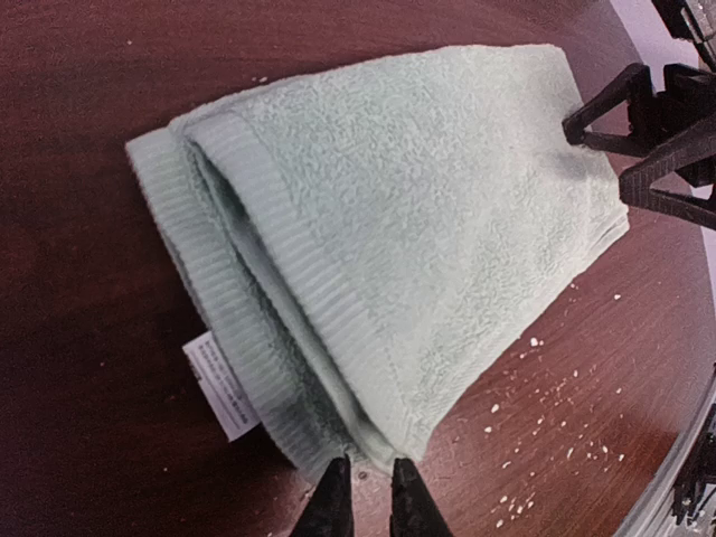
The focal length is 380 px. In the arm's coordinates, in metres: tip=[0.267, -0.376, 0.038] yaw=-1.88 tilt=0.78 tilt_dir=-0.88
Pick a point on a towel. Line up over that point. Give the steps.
Towel: at (374, 220)
Where the gripper would land: (330, 451)
Error right in the picture ≈ 0.003 m
Error up in the picture ≈ 0.073 m
Picture right, in the arm's axes = (cos(yaw), sin(yaw)) = (cos(-1.88), sin(-1.88)) = (-0.304, -0.953)
Picture up, in the arm's axes = (-sin(yaw), cos(yaw)) = (0.953, -0.304)
Move = error right * picture right + error up * picture up = 0.003 * (-0.304, -0.953) + 0.073 * (0.953, -0.304) = (0.069, -0.025) m
Goal = tip + move = (0.267, -0.376) + (0.069, -0.025) = (0.336, -0.401) m
Distance to move = sqrt(0.069^2 + (-0.025)^2) = 0.073 m
Already lined up (within 0.02 m)? 0.073 >= 0.02, so no
